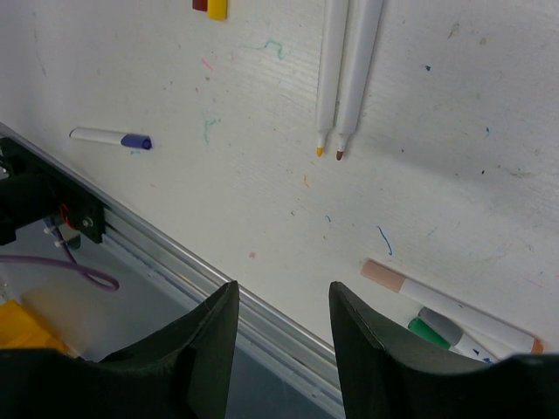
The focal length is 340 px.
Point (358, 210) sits 9.7 in from the camera.
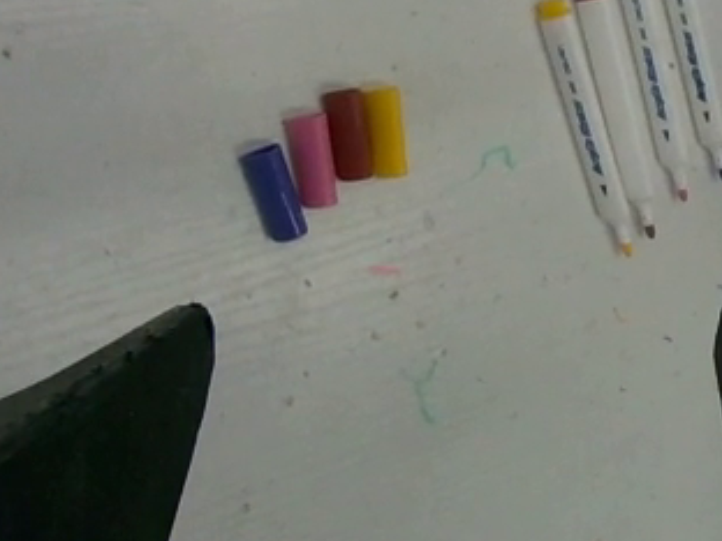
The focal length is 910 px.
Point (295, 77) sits 11.7 in from the camera.
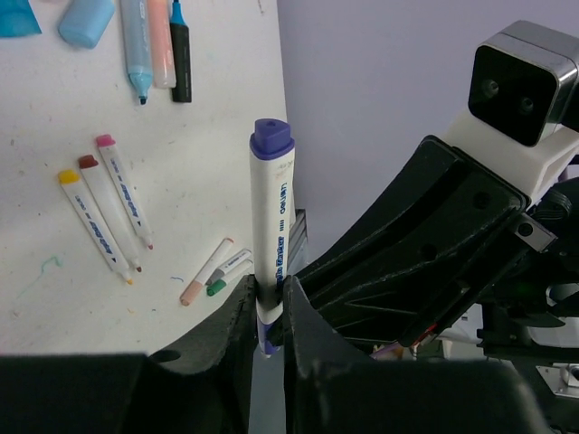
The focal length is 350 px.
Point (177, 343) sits 3.2 in from the camera.
